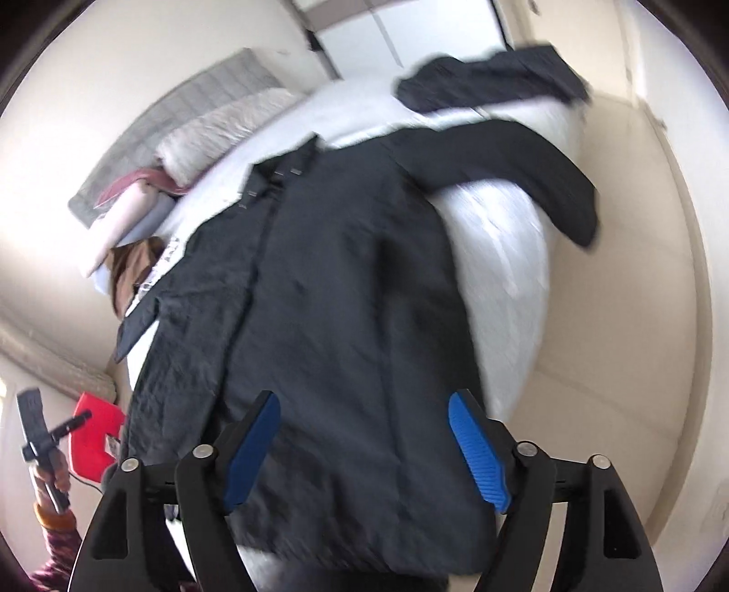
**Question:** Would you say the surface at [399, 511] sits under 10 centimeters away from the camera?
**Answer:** No.

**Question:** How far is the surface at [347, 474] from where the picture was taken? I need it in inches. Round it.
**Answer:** 8 inches.

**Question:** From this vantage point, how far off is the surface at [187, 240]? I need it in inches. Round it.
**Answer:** 24 inches.

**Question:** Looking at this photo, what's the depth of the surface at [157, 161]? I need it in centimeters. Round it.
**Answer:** 110 centimeters.

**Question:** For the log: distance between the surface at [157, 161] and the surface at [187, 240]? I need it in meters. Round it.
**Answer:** 1.12 meters.

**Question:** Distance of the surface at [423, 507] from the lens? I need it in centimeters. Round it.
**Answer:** 17 centimeters.

